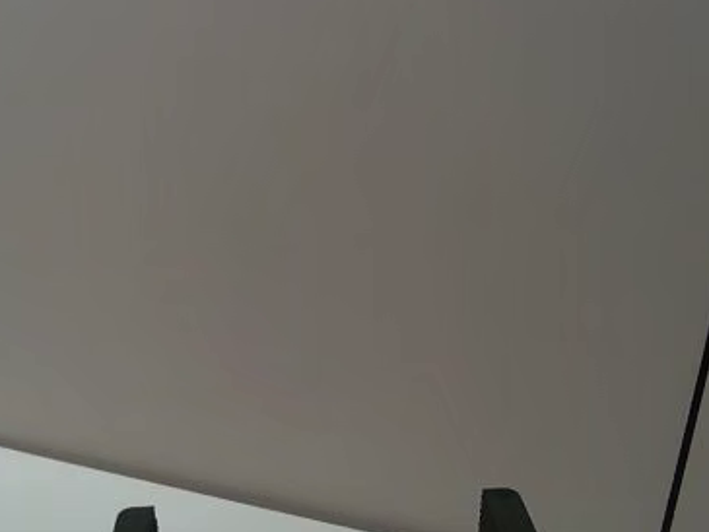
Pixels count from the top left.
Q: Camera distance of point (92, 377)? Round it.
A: The depth is 20 inches.
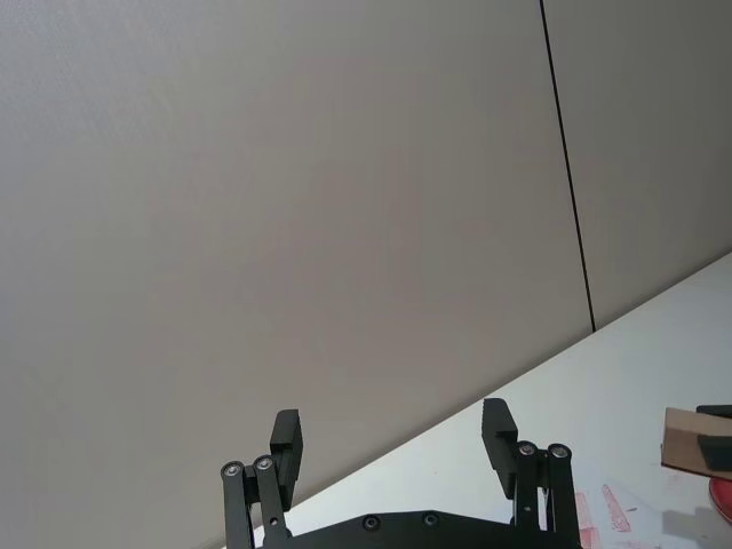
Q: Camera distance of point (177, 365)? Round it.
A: The depth is 14 inches.
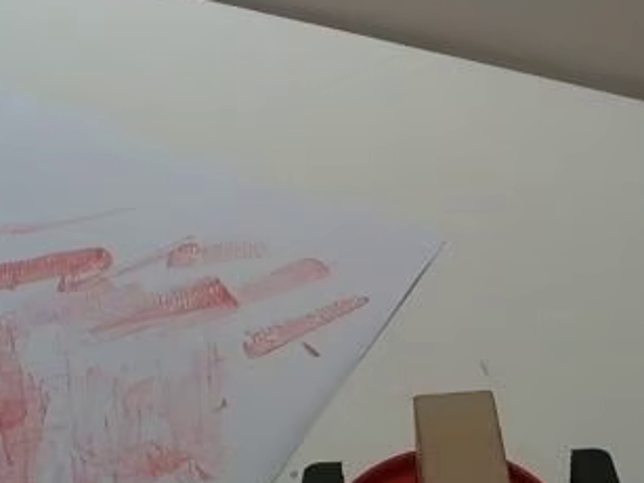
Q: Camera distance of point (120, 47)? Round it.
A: The depth is 15 inches.
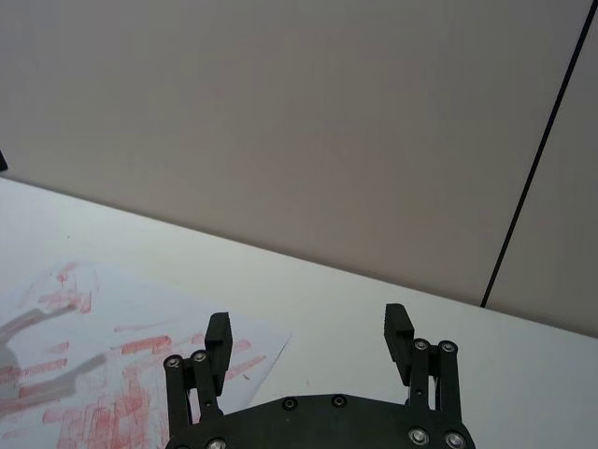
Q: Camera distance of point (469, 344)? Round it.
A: The depth is 14 inches.
